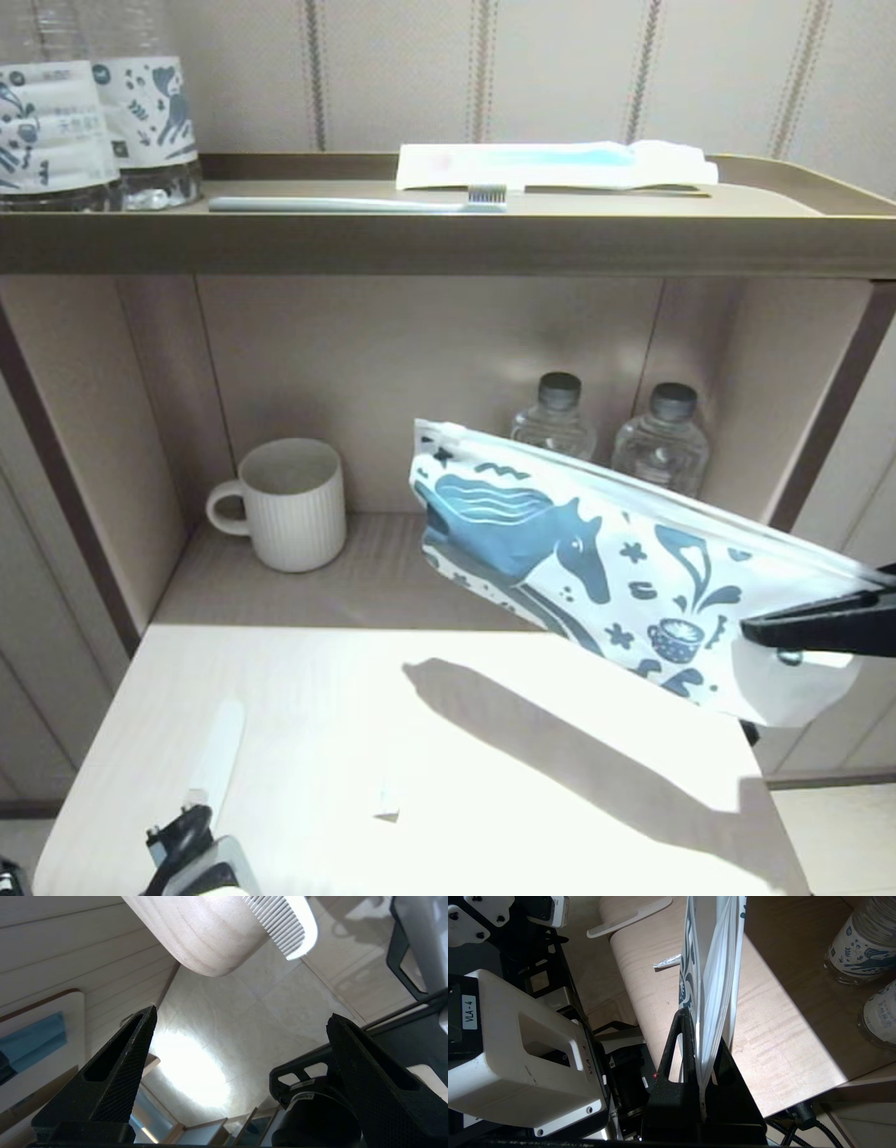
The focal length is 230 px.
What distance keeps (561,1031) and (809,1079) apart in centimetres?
37.6

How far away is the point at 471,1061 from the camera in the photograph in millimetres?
205

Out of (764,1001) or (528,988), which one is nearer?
(764,1001)

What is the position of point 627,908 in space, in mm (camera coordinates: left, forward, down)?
(88, 421, -214)

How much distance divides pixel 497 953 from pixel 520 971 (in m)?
0.084

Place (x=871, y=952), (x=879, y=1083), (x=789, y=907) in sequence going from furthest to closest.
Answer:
1. (x=789, y=907)
2. (x=871, y=952)
3. (x=879, y=1083)

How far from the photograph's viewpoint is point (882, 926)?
0.211m

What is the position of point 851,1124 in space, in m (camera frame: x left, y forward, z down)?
(-0.613, 0.777, 0.353)

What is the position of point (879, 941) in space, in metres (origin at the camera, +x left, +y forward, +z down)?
(-0.201, 0.221, -0.080)

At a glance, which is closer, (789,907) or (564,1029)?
(789,907)

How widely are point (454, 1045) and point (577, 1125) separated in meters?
0.265

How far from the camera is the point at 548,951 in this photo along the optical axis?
1.837 feet

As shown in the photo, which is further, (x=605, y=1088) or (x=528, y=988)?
(x=528, y=988)

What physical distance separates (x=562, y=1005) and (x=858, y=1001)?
1.690 ft

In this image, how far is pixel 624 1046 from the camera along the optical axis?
0.894 metres

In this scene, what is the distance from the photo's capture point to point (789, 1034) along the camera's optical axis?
0.290 m

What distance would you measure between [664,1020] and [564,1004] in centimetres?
27.4

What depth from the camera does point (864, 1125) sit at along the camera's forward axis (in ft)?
2.323

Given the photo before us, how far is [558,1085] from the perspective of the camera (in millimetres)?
302

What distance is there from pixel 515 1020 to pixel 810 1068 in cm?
36.2

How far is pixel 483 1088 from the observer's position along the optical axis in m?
0.215

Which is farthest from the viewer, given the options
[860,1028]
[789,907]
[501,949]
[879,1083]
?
[501,949]

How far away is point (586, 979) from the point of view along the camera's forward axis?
1397 mm
